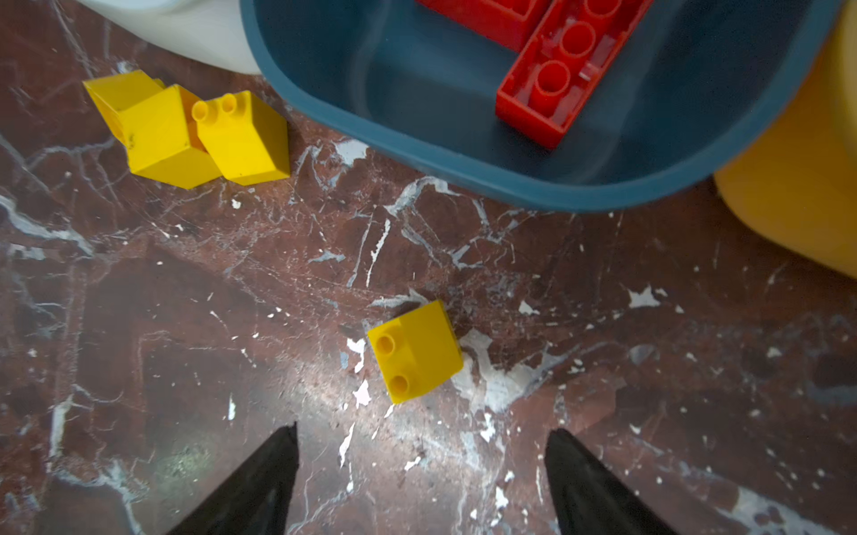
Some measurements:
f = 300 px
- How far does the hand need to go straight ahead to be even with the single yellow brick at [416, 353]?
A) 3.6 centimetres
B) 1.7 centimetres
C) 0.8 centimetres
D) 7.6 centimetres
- A
